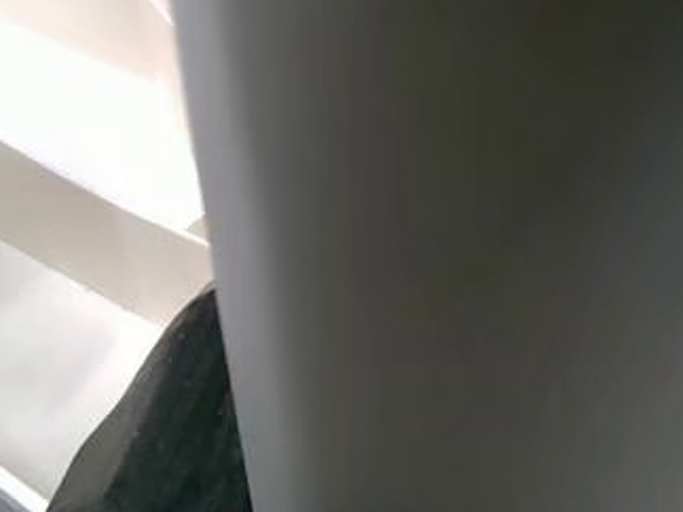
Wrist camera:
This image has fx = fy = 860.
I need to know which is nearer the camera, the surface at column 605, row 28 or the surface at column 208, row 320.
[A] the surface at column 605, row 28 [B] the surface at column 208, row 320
[A]

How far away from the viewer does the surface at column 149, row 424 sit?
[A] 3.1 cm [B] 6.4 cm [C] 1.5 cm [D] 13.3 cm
[B]

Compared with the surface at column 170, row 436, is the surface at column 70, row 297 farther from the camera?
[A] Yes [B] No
[A]

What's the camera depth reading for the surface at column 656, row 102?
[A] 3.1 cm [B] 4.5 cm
[B]

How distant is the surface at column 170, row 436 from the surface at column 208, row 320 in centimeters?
1.2 cm

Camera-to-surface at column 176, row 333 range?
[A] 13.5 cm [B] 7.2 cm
[B]

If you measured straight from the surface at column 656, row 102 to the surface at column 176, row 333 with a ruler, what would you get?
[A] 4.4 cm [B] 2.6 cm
[A]

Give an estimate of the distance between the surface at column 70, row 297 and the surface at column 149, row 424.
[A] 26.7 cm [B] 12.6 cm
[B]

